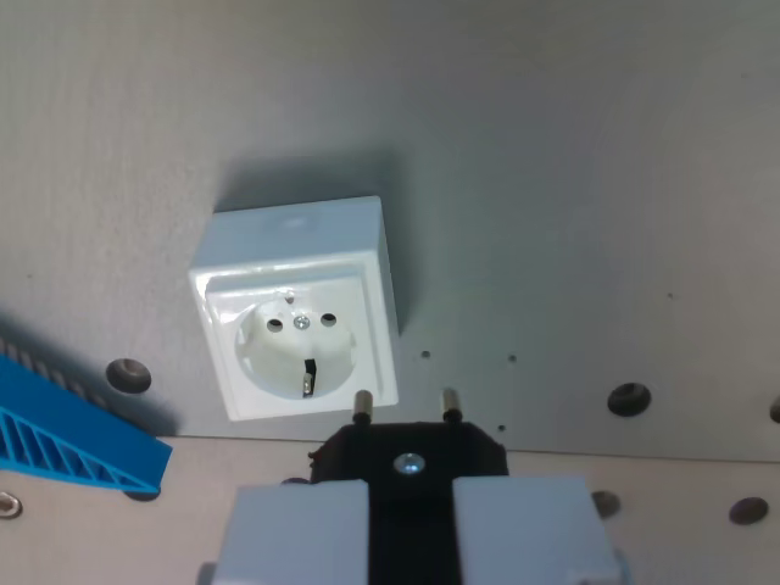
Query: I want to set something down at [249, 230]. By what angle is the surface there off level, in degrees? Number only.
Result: 86
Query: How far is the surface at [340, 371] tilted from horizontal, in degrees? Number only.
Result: 68
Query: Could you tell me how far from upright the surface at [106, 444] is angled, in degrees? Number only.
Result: 3
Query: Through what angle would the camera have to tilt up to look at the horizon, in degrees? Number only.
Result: 62
